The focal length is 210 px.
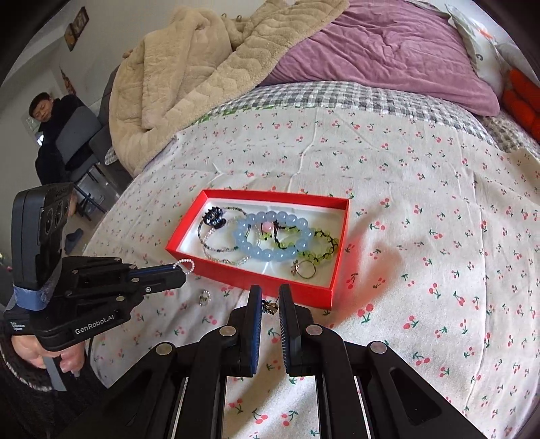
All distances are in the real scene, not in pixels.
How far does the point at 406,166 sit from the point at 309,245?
0.201 metres

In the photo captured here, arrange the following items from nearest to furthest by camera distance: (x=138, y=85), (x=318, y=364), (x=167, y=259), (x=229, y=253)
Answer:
(x=318, y=364) < (x=229, y=253) < (x=167, y=259) < (x=138, y=85)

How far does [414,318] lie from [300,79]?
2.114ft

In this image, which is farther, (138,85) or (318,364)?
(138,85)

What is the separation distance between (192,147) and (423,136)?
51.5 cm

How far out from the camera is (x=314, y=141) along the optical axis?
1.121 feet

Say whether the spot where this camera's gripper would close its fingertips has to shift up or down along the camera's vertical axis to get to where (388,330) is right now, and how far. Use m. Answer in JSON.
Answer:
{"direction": "down", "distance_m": 0.043}

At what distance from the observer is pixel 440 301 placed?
0.138 m

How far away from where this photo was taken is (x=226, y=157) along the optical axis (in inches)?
13.91

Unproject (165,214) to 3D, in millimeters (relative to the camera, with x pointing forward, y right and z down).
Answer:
(328, -184, -40)

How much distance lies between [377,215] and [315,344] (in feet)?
0.652

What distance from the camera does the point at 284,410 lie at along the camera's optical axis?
0.436ft

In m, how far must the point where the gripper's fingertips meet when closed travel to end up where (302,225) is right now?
0.084

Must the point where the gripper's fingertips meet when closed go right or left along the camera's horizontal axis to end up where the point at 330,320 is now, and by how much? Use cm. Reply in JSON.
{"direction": "right", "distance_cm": 5.4}

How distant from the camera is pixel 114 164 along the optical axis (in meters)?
0.867

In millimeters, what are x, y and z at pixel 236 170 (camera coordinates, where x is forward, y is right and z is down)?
(344, -60, -117)

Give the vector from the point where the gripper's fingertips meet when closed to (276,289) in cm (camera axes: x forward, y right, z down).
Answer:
(4.9, 0.4, 0.8)

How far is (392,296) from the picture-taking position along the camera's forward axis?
15.0 cm

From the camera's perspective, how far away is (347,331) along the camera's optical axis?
5.95 inches

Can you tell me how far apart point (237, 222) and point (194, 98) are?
1.866ft

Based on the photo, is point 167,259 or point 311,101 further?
point 311,101

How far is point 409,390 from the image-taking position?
0.141 feet

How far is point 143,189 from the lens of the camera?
42.7 cm

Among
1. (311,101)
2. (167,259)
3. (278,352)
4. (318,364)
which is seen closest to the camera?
(318,364)

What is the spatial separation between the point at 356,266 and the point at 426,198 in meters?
0.144

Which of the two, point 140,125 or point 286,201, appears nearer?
point 286,201

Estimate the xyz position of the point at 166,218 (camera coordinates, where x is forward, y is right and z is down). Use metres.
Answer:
(0.321, -0.176, -0.033)
